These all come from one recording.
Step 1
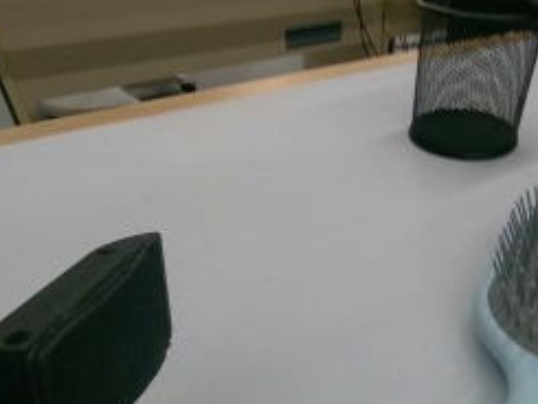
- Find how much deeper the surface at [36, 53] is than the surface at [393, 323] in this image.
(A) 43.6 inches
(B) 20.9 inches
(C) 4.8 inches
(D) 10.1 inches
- A
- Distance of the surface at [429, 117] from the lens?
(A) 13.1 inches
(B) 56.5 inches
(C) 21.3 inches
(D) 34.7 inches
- A
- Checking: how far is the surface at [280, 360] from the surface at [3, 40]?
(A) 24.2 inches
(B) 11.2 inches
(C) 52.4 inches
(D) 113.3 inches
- C
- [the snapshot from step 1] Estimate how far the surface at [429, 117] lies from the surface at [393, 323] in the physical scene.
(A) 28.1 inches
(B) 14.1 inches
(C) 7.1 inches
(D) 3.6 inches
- C
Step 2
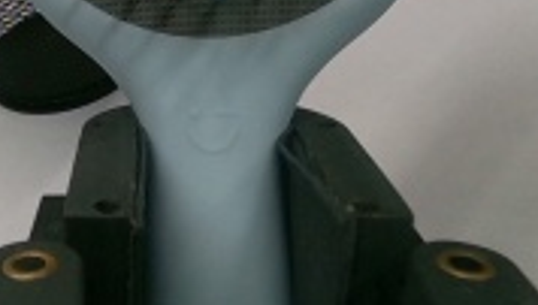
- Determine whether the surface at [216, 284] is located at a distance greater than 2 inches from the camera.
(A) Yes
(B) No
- A
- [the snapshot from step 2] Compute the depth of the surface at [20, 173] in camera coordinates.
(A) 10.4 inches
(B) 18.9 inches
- A
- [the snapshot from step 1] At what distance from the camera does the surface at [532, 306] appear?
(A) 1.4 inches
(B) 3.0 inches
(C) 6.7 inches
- C
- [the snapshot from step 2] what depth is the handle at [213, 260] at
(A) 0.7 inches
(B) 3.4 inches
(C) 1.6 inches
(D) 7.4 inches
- B
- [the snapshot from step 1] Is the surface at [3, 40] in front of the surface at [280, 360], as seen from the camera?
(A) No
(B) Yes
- A
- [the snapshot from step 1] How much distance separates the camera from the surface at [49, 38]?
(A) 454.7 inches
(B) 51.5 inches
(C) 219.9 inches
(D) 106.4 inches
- B
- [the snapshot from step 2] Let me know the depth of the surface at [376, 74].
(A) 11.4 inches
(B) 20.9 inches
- A
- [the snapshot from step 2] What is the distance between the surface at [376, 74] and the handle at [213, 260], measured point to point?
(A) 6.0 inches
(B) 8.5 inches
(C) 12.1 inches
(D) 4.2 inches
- B
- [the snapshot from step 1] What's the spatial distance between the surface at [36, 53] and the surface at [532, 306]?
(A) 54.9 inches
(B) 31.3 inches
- A
